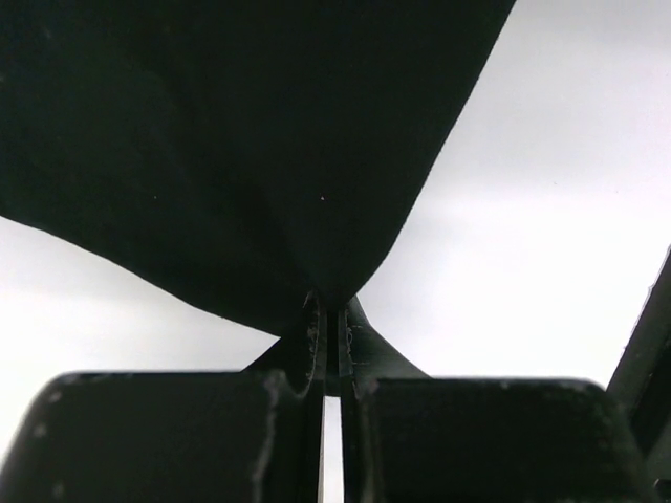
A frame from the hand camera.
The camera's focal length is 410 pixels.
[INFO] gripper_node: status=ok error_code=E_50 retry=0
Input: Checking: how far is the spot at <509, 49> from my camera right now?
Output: 16.2 centimetres
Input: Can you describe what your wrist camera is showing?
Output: Two dark gripper fingers are pinching a piece of black fabric above a plain white surface, with another dark object partly visible at the right edge.
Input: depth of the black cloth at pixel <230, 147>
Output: 17.1 centimetres
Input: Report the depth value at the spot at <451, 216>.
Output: 19.0 centimetres
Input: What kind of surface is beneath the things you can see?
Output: A plain white surface
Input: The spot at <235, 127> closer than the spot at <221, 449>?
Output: no
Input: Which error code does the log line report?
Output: The log line reports error code E_50.
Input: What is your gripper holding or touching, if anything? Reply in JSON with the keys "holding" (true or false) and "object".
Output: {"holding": true, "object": "black cloth"}
